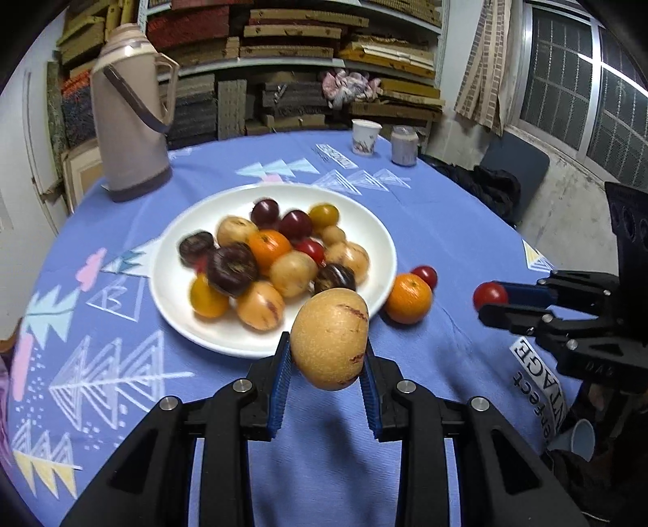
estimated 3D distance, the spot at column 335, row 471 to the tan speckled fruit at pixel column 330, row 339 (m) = 0.118
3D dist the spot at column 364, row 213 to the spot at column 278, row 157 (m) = 0.323
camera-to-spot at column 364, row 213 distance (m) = 0.299
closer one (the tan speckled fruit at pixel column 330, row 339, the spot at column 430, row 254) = tan speckled fruit at pixel column 330, row 339
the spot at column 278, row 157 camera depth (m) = 0.511
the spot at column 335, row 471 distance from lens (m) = 0.133
